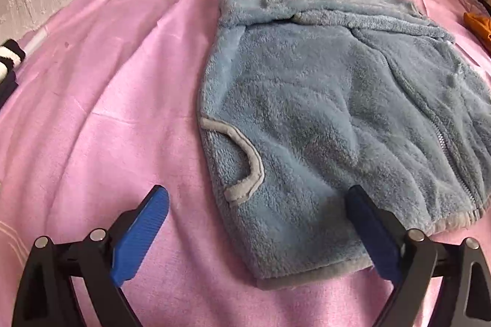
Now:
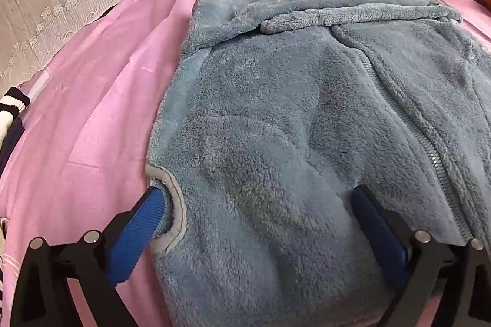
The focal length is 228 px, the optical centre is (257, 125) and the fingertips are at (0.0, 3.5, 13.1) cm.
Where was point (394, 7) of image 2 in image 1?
[402, 22]
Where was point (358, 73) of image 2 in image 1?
[381, 67]
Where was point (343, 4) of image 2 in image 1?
[363, 12]
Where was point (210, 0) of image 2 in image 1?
out of view
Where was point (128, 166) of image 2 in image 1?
[172, 121]
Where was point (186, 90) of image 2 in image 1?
[230, 58]
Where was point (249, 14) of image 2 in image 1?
[286, 3]
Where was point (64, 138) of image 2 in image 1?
[80, 92]
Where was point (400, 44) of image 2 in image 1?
[407, 52]
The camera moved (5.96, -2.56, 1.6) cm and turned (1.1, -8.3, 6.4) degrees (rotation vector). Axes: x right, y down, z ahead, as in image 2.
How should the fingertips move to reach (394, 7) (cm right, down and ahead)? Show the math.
In image 1: (402, 22)
Lens distortion: too large to triangulate
Depth by eye ~ 19.8 cm
Right of the camera ~ 15.5 cm
Down from the camera ~ -13.4 cm
From the fingertips = (right, down, depth) - fingertips = (15.5, -13.4, 19.8) - (0.0, 3.5, 13.1) = (15.5, -16.9, 6.7) cm
Would the fingertips close on that exact spot? no
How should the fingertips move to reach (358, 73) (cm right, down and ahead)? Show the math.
In image 1: (381, 67)
Lens distortion: too large to triangulate
Depth by eye ~ 15.5 cm
Right of the camera ~ 7.5 cm
Down from the camera ~ -3.9 cm
From the fingertips = (right, down, depth) - fingertips = (7.5, -3.9, 15.5) - (0.0, 3.5, 13.1) = (7.5, -7.4, 2.4) cm
Would the fingertips close on that exact spot? no
